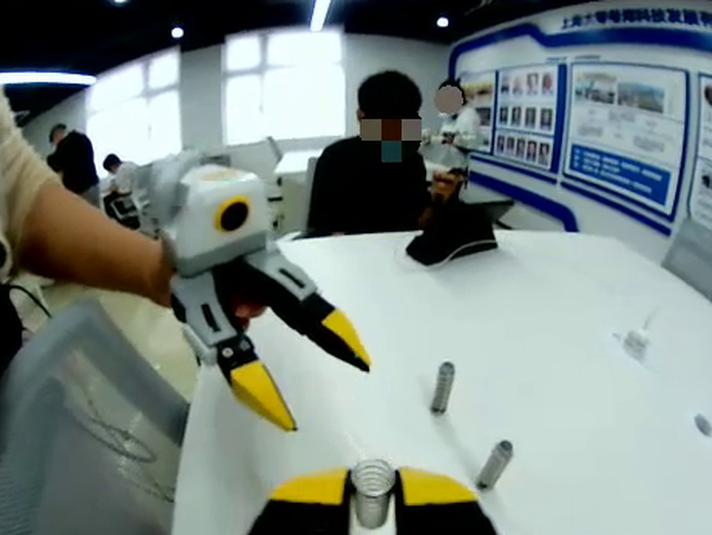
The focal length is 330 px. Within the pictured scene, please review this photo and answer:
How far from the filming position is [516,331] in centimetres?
40.2

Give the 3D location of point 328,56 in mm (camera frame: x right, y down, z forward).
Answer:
(-422, -2984, 3862)

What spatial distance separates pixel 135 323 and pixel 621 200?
11.762 ft

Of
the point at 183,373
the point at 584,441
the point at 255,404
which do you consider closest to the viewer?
the point at 255,404

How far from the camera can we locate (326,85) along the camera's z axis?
13.263 feet

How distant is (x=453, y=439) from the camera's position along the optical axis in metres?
0.252

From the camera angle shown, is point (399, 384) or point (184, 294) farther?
point (399, 384)

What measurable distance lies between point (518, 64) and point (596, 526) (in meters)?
3.746

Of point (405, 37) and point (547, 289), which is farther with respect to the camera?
point (405, 37)

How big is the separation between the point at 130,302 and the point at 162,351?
2.911 ft

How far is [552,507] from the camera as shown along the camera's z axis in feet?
0.564

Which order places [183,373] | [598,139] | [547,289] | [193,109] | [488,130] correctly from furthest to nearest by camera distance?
1. [193,109]
2. [488,130]
3. [598,139]
4. [183,373]
5. [547,289]

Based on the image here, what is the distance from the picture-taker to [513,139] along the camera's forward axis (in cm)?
297.9

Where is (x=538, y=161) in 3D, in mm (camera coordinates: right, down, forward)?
(1703, -1077, 2653)

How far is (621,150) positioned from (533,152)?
42.52 inches

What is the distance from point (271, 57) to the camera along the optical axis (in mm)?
3740

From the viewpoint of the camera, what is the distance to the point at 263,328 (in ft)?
1.378

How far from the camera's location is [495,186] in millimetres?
3466

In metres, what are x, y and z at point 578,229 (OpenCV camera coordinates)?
(1.837, -0.386, 2.253)

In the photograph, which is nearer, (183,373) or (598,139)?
(183,373)

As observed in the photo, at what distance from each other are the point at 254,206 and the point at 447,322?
1.021 ft

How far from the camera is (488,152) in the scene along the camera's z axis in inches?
137.25

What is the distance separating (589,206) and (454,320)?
2468 mm
